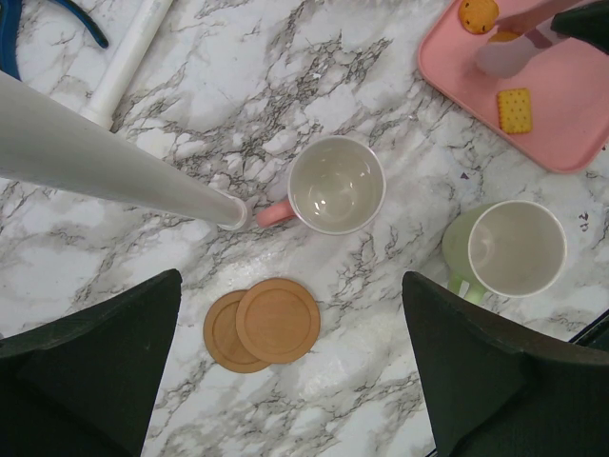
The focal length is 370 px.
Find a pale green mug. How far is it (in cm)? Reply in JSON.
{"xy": [506, 247], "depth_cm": 37.5}
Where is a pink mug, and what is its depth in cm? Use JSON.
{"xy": [337, 185], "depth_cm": 40.0}
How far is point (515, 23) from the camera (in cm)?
36.8
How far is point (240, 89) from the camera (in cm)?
41.5
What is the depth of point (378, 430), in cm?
40.5
